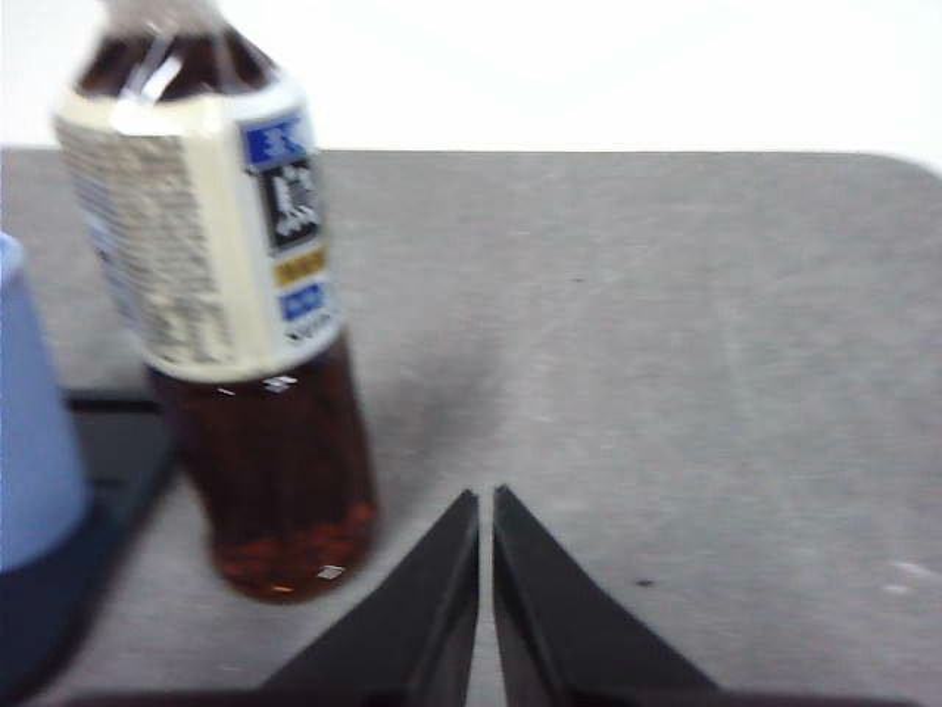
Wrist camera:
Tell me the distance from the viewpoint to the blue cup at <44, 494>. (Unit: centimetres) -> 24.2 centimetres.
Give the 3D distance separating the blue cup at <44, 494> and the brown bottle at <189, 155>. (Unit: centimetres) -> roughly 15.6 centimetres
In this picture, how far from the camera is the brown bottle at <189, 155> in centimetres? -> Depth: 15.9 centimetres.
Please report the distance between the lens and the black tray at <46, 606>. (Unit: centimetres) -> Close to 23.3 centimetres.
